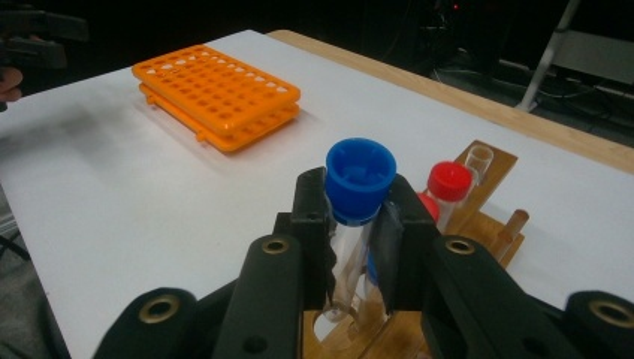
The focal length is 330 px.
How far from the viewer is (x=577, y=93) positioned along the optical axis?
5.563 ft

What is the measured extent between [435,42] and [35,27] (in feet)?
6.185

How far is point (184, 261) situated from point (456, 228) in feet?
0.734

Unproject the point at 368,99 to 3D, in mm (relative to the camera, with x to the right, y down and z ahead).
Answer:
(79, -120, 489)

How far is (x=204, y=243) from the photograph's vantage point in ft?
0.983

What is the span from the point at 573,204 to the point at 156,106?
0.540 meters

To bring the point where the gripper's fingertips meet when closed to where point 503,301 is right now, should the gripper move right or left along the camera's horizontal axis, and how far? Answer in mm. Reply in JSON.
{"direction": "right", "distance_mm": 22}

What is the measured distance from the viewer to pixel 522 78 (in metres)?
1.862

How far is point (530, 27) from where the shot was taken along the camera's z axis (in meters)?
1.778

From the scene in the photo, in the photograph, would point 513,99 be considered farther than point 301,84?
Yes

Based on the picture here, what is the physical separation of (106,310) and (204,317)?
0.824 ft

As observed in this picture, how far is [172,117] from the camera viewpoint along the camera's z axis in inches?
18.11

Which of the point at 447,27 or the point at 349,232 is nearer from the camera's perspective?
the point at 349,232

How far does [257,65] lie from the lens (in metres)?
0.588

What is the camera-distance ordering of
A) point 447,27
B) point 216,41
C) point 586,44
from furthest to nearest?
point 447,27 → point 586,44 → point 216,41

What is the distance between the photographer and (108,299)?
25.9cm

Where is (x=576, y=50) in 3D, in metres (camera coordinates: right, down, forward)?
(1.108, -0.549, 1.375)

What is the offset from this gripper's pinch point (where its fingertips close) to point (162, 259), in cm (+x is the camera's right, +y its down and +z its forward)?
(-14.5, 6.5, 17.4)

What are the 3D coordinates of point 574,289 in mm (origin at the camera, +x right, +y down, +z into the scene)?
(208, 89, 260)

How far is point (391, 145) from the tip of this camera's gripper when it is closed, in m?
0.309

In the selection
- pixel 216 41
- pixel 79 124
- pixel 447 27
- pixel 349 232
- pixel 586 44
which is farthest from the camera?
pixel 447 27

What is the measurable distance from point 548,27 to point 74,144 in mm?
2183

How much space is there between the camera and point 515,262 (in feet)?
0.917

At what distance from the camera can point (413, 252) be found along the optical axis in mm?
77

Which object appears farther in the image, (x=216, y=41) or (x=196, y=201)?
(x=216, y=41)

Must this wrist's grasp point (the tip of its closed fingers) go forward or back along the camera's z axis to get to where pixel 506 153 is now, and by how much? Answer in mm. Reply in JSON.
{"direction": "forward", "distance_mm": 141}

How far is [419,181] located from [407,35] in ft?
4.796
